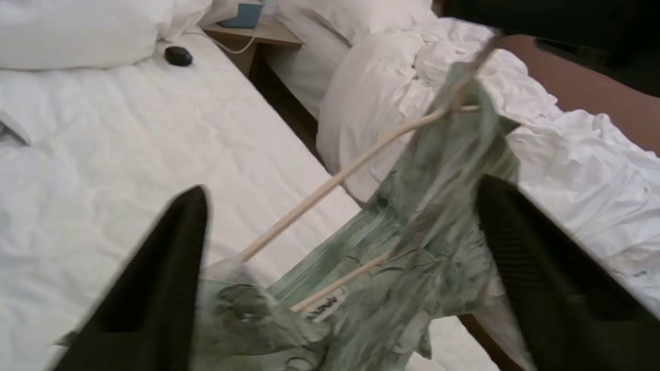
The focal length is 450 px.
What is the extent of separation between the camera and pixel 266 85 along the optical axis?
5.900 feet

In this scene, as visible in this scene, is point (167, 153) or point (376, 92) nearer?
point (167, 153)

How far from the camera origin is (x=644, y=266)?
38.30 inches

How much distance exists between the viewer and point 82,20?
745 mm

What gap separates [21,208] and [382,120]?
2.944 ft

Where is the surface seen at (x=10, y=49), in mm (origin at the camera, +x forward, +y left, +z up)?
(692, 510, 218)

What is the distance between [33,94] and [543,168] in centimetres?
105.5

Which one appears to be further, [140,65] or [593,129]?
[593,129]

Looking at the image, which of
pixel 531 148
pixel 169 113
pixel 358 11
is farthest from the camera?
pixel 358 11

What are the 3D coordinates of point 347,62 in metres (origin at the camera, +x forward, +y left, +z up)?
(1.377, -0.049, 0.369)

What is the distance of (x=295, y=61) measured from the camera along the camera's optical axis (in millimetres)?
1686

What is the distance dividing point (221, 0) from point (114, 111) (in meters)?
0.596

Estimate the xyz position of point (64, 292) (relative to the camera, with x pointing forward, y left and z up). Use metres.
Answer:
(0.460, 0.290, -0.117)

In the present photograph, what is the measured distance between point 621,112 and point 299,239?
218.2 centimetres

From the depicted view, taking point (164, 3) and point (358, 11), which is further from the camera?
point (358, 11)

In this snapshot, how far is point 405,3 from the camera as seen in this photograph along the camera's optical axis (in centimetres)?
180.8

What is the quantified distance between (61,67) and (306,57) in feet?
3.246

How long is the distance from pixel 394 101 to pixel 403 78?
10.9 centimetres

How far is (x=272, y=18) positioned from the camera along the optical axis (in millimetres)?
1711

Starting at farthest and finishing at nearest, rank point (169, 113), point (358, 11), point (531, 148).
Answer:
point (358, 11) → point (531, 148) → point (169, 113)

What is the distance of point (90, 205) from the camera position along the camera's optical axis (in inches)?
22.14

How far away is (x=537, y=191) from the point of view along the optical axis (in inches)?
40.80

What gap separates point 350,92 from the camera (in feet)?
4.300
